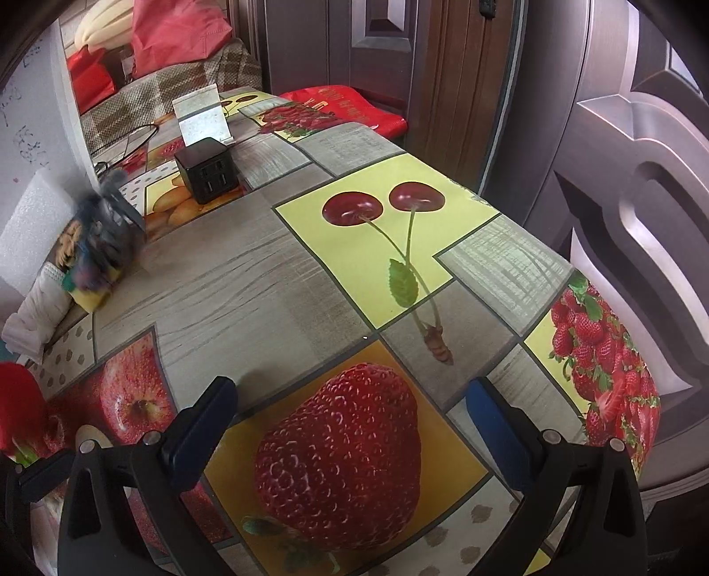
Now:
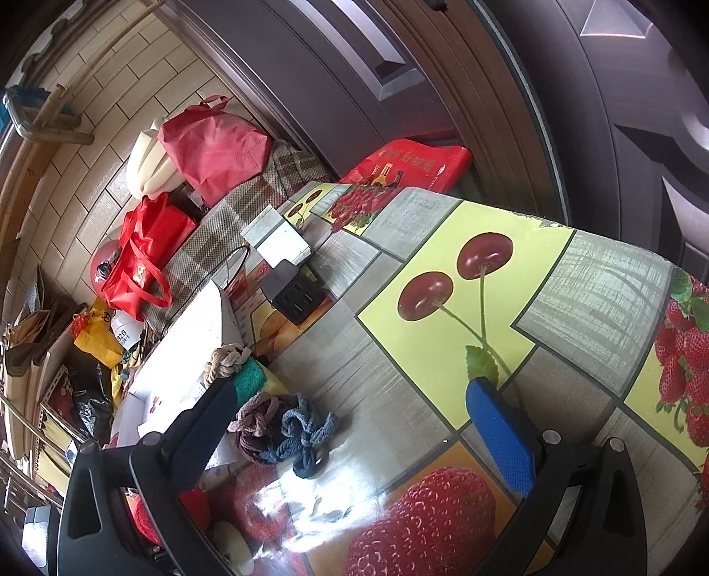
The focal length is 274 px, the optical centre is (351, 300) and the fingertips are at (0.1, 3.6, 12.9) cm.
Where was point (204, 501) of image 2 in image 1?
[56, 398]
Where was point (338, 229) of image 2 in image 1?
[268, 132]
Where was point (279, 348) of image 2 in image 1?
[175, 223]
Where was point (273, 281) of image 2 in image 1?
[193, 152]
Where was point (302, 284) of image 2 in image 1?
[225, 164]
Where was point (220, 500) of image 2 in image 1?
[82, 398]
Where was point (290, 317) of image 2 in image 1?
[197, 193]
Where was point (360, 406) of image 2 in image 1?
[272, 289]
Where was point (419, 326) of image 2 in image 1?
[344, 231]
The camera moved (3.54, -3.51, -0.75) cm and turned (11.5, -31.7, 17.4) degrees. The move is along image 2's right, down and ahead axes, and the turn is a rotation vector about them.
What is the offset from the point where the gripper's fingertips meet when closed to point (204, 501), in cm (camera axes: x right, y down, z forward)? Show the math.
Match in image 1: (56, 398)
Lens distortion: too large to triangulate
Depth by eye ≈ 15.2 cm
Right of the camera ≈ -11.9 cm
Down from the camera ≈ 16.3 cm
Offset = (right, down, depth) − fingertips = (-11.9, 16.3, 15.2) − (0.1, 3.6, 12.9) = (-12.0, 12.7, 2.3) cm
Is that point where the fingertips would close? no
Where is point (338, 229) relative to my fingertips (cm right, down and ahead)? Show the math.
Match in image 1: (268, 132)
Lens distortion: too large to triangulate
Depth by eye ≈ 32.4 cm
Right of the camera ≈ -1.5 cm
Down from the camera ≈ -8.6 cm
Offset = (right, down, depth) − fingertips = (-1.5, -8.6, 32.4) − (0.1, 3.6, 12.9) = (-1.6, -12.2, 19.5) cm
Is that point where the fingertips would close? no
